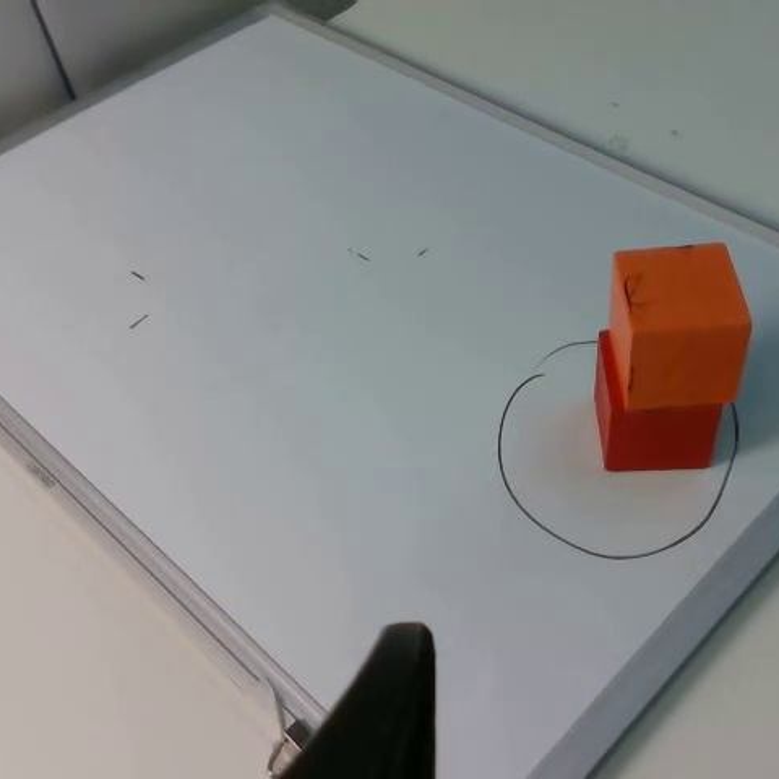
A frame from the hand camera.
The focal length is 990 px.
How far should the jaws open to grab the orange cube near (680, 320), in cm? ~6.5 centimeters
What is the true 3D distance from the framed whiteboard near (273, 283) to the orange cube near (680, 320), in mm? ~278 millimeters
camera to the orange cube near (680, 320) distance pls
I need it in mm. ~415 millimeters
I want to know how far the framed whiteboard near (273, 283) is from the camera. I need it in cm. ~59.6 centimeters
